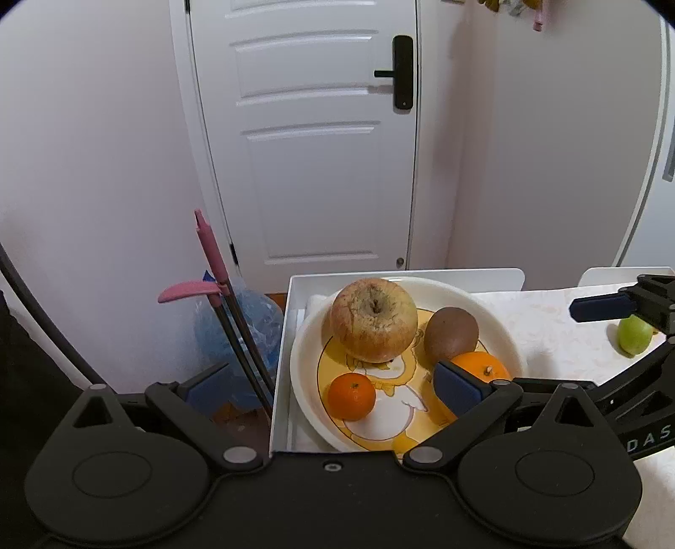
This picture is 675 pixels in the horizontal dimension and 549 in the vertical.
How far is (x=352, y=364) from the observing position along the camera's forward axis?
0.274 m

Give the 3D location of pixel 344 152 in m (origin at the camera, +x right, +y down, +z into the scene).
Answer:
(0.034, -0.503, 1.057)

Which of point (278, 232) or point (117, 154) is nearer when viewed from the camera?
point (117, 154)

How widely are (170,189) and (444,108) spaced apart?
0.970 meters

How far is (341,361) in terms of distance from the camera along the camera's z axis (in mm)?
277

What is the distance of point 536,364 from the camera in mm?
265

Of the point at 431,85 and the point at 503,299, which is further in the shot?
the point at 431,85

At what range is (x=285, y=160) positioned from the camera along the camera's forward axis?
1070mm

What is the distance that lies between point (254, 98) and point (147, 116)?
0.380m

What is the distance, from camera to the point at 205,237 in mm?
387

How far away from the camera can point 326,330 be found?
0.288 m

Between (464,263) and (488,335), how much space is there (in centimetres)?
100.4

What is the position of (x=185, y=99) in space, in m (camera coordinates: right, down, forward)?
(-0.524, -0.679, 0.869)

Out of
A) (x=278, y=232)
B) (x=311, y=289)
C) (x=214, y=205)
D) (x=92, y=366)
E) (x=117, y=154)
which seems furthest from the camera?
(x=278, y=232)

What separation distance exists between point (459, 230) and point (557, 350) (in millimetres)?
1022

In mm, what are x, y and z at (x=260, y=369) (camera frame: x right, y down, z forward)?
(-147, 153, 605)

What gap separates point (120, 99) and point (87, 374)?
0.681 meters

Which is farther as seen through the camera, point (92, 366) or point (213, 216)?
point (213, 216)

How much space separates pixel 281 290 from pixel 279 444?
4.288 ft

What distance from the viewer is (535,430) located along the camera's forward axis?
6.2 cm

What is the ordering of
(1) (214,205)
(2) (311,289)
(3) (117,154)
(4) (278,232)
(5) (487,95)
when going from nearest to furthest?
1. (2) (311,289)
2. (3) (117,154)
3. (5) (487,95)
4. (1) (214,205)
5. (4) (278,232)

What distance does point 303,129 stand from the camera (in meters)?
0.995

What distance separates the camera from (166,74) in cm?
72.8
